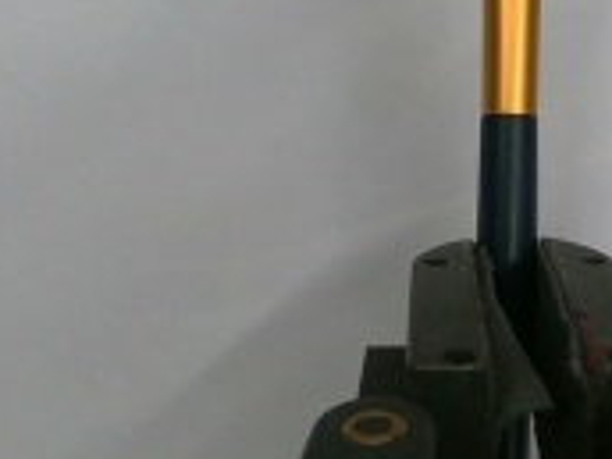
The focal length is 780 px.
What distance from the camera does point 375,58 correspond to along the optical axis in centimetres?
13.1

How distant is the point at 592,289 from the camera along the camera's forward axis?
0.268 ft

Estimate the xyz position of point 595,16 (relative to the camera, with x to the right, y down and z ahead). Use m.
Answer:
(0.049, -0.036, 0.127)

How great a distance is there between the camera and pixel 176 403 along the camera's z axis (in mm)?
127

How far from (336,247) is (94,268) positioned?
3.9 cm

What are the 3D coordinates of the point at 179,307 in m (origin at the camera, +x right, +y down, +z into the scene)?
(-0.020, 0.013, 0.130)

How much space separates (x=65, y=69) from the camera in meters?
0.138

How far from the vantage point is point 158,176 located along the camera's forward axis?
0.133 meters

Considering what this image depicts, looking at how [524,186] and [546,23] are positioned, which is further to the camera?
[546,23]

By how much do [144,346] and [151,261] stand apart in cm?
1.4

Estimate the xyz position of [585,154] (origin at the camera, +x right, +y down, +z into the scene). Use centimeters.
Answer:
(4.6, -1.3, 12.4)

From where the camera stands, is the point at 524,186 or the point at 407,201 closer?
the point at 524,186

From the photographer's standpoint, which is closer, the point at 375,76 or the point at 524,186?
the point at 524,186

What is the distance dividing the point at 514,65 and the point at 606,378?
0.126 ft

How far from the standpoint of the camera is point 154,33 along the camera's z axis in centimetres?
13.7

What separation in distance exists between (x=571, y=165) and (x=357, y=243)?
0.124 feet

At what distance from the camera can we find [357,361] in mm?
124

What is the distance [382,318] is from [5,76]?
0.245ft

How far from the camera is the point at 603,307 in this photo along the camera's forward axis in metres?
0.078

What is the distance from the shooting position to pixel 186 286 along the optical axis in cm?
13.0
